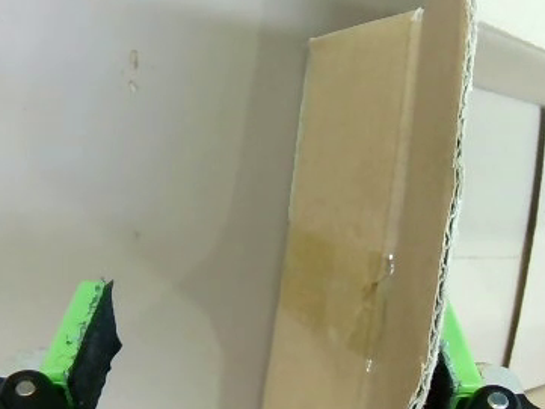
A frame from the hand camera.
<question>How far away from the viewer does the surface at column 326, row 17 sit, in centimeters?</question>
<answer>Looks like 31.8 cm.</answer>
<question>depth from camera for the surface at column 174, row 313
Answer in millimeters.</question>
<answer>Looks like 298 mm.</answer>
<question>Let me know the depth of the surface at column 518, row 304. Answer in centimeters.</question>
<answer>The camera is 41.8 cm from the surface at column 518, row 304.</answer>
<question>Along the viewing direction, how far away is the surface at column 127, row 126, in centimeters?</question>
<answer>27.4 cm, roughly.</answer>
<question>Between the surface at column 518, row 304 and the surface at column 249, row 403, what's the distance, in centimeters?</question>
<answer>About 23.8 cm apart.</answer>
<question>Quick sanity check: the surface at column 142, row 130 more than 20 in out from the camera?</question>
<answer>no</answer>
